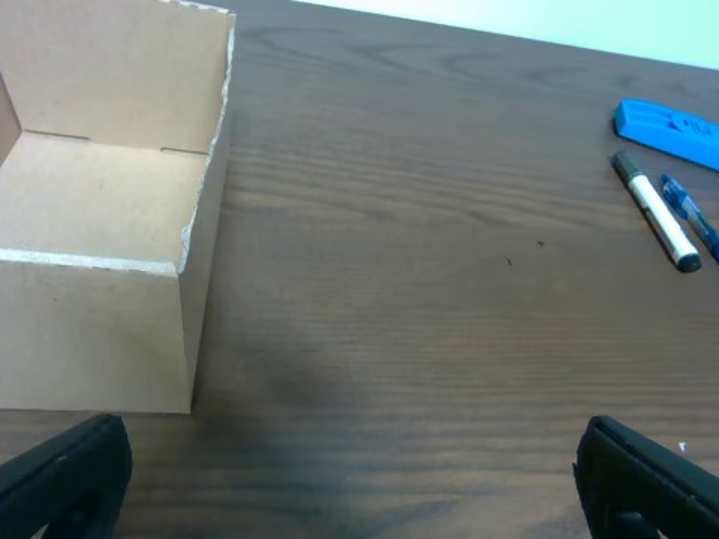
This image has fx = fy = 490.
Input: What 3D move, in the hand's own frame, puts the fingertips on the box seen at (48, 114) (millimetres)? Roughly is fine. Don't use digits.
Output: one hundred eighty-nine millimetres left, twenty-seven millimetres up and two hundred forty-four millimetres forward
